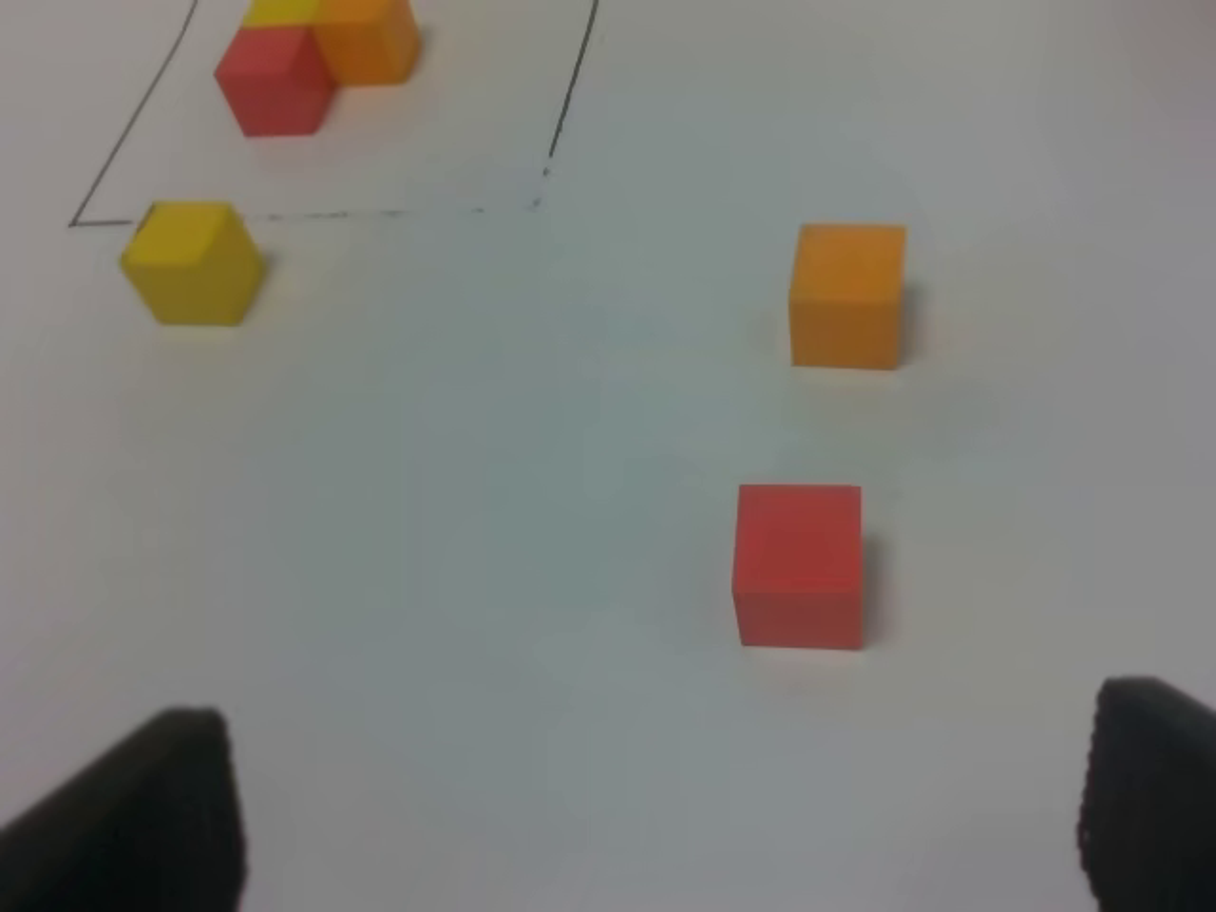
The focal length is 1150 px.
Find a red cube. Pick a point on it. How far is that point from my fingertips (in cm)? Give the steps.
Where the fingertips would meet: at (636, 745), depth ≈ 12.0 cm
Red cube: at (798, 563), depth ≈ 36.6 cm
Forward = object depth − fingertip depth = 36.6 − 12.0 = 24.6 cm
Right of the fingertips ≈ 5.6 cm
Down from the fingertips ≈ 0.4 cm
Straight-line distance = √(forward² + right² + down²) = √(24.6² + 5.6² + 0.4²) = 25.2 cm
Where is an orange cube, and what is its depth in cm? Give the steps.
Pixel: (850, 293)
Edges: (845, 367), (848, 224)
Apparent span = √((848 − 845)² + (367 − 224)²) = 143 px
True span ≈ 5.5 cm
Distance = focal length × true span ÷ apparent span = 1150 × 5.5 ÷ 143 = 44.2 cm
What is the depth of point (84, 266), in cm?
57.2
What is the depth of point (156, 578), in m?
0.45
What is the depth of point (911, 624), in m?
0.39
